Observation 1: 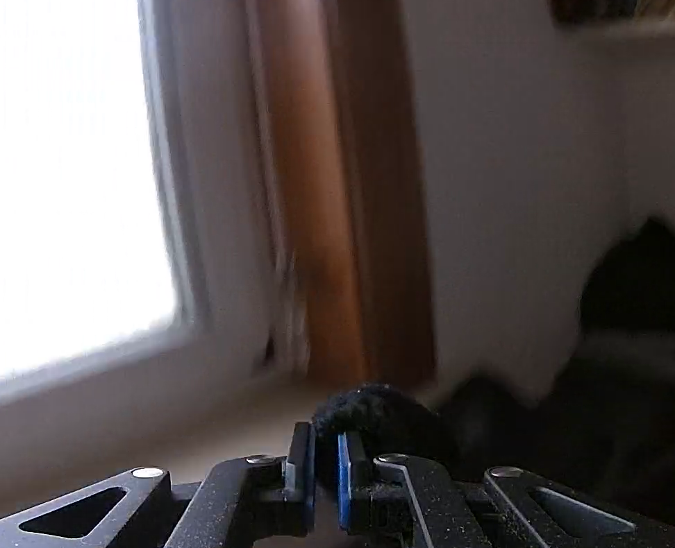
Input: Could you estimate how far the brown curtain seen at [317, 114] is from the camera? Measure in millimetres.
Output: I'd say 386 mm.
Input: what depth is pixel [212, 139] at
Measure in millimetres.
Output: It's roughly 426 mm from the lens.
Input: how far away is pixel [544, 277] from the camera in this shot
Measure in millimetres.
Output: 607 mm.
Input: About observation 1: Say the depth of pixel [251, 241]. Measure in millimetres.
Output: 453 mm from the camera.
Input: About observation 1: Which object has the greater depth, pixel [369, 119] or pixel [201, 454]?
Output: Pixel [369, 119], by depth.
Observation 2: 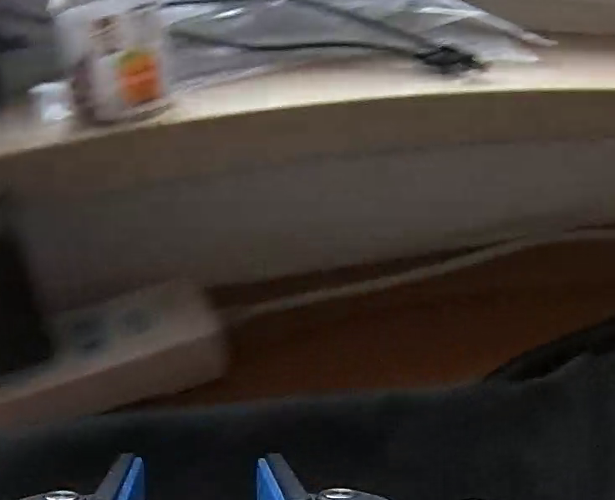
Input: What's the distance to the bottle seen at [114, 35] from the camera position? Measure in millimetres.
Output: It's about 231 mm away.
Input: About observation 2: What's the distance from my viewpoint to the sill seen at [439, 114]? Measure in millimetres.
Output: Looks like 292 mm.
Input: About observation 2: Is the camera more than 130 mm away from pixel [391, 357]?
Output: yes
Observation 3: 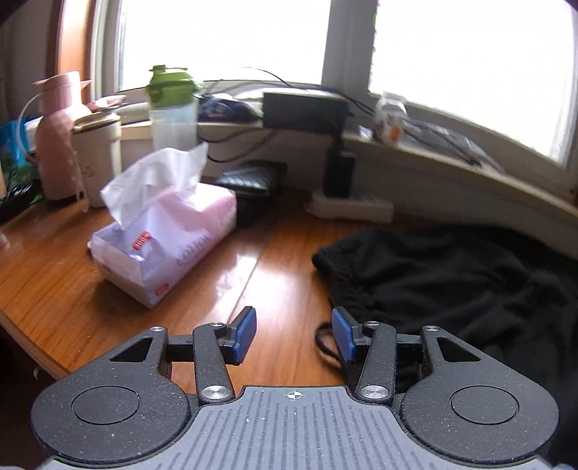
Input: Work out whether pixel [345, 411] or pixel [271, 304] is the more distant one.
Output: Pixel [271, 304] sits farther back.
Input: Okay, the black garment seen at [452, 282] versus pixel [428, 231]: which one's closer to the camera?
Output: The black garment seen at [452, 282] is the nearer one.
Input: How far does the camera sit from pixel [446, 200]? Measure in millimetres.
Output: It's about 432 mm away.
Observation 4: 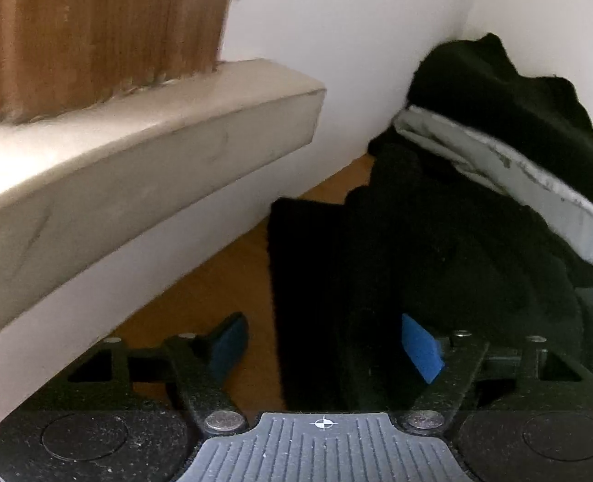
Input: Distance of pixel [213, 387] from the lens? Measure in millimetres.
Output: It's roughly 73 mm from the lens.
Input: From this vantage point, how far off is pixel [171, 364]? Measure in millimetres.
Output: Maybe 82 mm.
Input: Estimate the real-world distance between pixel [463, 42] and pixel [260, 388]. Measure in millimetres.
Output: About 474 mm apart.
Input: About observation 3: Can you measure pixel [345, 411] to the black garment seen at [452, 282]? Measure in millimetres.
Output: My estimate is 282 mm.
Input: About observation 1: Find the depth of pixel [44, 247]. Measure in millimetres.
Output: 370 mm.
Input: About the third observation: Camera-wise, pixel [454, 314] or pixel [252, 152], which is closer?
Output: Pixel [454, 314], it seems.
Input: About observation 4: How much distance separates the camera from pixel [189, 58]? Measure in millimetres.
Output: 95 mm, roughly.
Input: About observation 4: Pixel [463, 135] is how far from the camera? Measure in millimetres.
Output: I'd estimate 365 mm.
